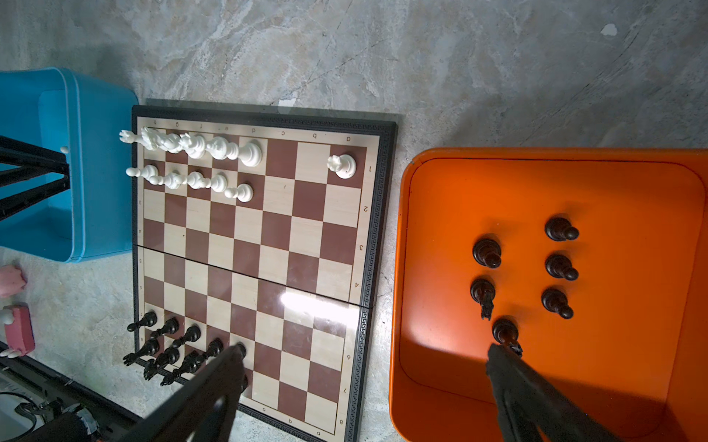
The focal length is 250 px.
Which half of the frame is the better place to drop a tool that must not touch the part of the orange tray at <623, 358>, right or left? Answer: left
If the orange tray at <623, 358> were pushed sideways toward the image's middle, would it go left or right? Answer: left
